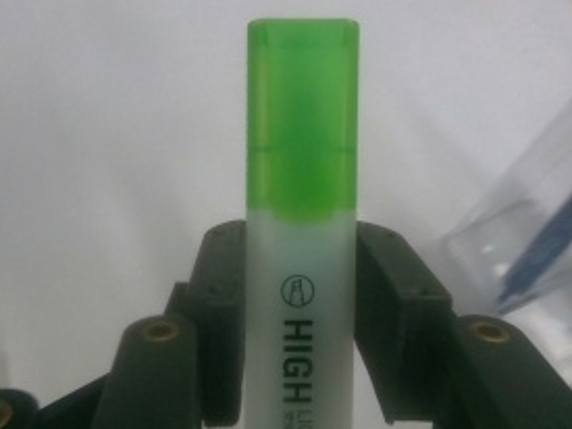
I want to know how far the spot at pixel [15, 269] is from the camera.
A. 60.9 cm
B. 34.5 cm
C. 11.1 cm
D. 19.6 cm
D.
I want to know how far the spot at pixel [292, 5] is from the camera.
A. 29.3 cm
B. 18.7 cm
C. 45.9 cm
A.
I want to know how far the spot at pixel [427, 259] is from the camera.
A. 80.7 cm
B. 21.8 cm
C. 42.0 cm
B.
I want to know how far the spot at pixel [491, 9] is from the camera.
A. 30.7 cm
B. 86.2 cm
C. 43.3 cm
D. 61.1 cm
A.
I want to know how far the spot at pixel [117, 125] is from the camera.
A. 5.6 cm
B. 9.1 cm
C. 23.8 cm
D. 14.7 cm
C.
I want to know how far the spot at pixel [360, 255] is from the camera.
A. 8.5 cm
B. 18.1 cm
A.
